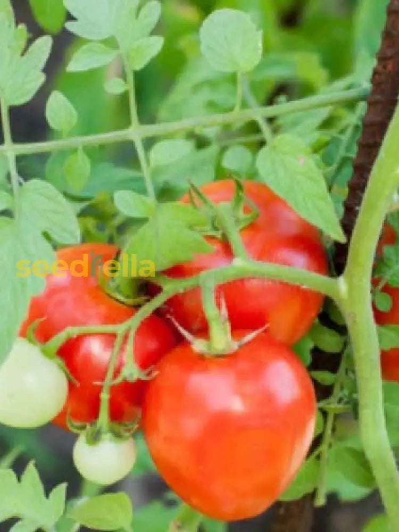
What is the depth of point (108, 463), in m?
0.58
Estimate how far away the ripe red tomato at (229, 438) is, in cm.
57.0
